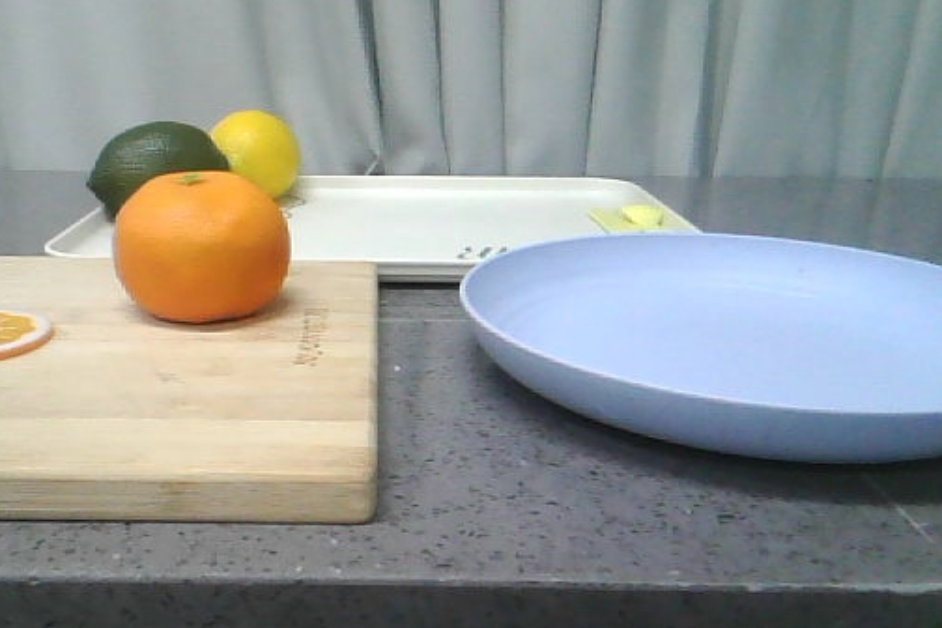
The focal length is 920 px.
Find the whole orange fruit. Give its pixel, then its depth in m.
(191, 247), 0.356 m
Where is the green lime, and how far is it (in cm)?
(137, 154), 58.5 cm
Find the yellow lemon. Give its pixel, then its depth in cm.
(258, 146), 64.1 cm
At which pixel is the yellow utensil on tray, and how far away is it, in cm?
(632, 217), 60.4 cm
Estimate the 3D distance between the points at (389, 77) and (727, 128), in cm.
30.2
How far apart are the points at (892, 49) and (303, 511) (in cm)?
82.6
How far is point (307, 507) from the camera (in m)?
0.265
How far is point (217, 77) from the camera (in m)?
0.801
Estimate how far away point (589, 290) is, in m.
0.449
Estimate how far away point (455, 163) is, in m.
0.826
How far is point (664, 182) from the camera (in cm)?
83.8
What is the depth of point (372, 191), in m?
0.719
